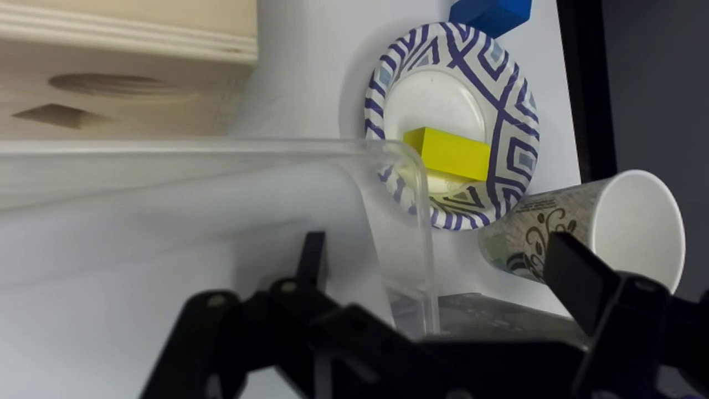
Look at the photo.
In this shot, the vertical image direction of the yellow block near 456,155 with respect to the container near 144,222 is up.
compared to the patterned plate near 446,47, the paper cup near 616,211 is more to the right in this shot.
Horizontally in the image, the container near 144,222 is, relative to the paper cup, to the left.
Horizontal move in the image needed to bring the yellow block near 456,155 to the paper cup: right.
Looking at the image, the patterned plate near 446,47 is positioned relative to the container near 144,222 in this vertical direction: up.
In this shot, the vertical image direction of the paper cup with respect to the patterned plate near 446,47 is down.
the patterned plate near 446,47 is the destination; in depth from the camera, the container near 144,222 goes farther
